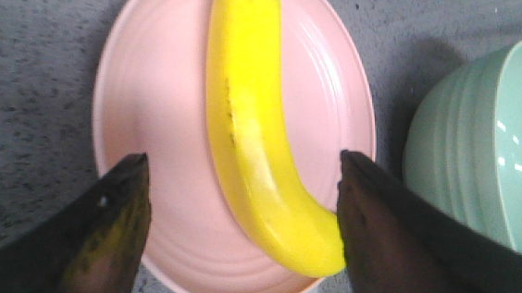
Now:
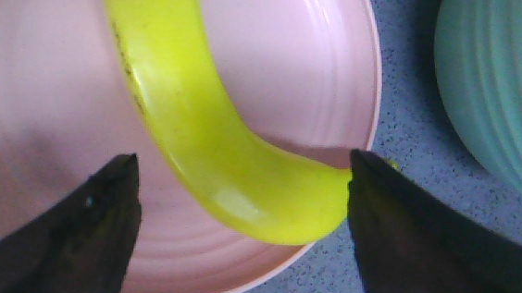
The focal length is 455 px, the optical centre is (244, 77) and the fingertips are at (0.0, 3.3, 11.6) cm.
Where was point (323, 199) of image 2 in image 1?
[331, 241]
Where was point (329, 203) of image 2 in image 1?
[335, 246]
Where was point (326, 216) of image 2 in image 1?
[330, 258]
